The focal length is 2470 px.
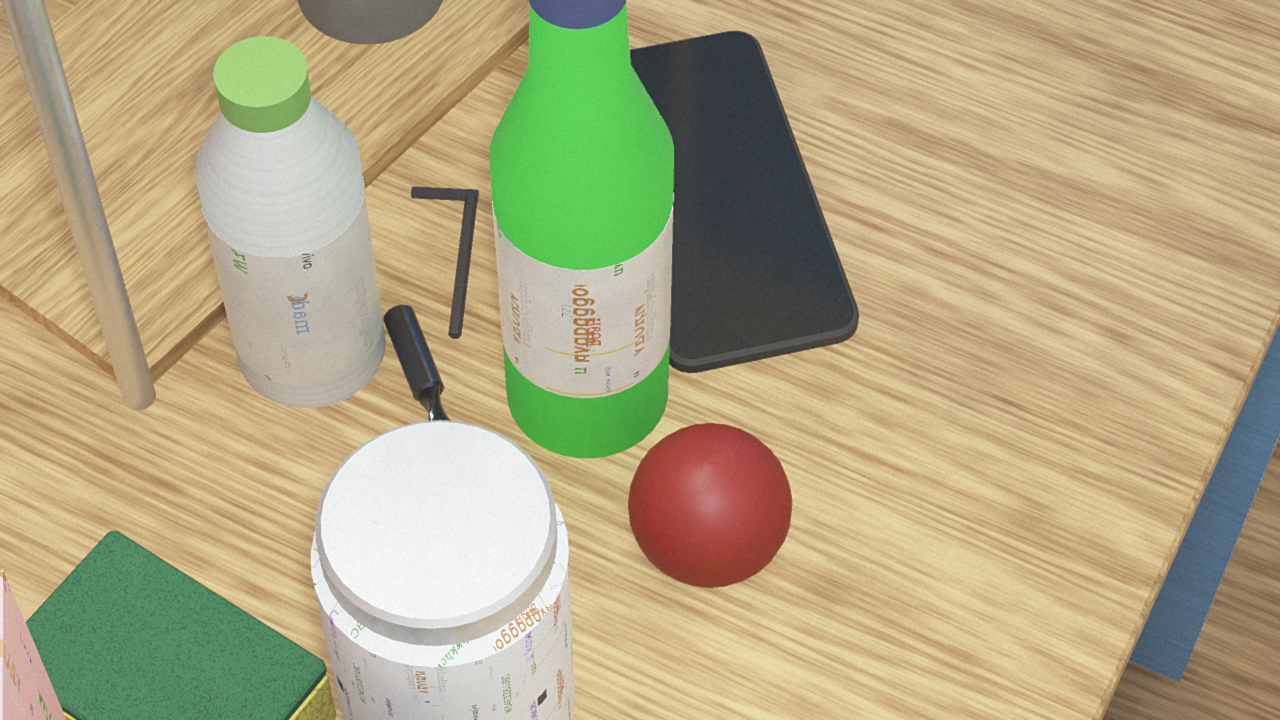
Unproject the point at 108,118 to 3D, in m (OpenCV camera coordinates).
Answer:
(-0.209, -0.095, 0.974)

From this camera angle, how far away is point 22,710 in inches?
26.31

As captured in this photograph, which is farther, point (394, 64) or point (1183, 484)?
point (394, 64)

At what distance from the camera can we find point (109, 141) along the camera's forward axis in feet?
3.174

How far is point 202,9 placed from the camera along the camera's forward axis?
1.007 metres

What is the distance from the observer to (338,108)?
3.206ft

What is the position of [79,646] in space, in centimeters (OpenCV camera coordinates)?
(-18.3, 9.4, 80.9)

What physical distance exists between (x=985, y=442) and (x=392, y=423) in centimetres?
21.7

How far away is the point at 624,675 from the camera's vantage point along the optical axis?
2.780 ft

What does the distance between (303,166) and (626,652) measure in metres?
0.200

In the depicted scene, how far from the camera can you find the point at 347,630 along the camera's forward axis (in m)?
0.735

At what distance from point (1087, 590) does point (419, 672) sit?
260 mm

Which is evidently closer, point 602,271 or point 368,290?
point 602,271

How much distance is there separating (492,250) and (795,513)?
0.533ft

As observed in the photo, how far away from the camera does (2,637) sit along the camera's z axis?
0.652 m

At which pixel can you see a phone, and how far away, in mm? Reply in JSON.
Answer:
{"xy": [740, 211], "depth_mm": 951}

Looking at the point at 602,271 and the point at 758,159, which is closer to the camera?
the point at 602,271

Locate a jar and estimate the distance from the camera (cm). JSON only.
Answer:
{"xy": [444, 579], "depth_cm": 72.3}

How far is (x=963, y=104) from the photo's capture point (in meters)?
0.993
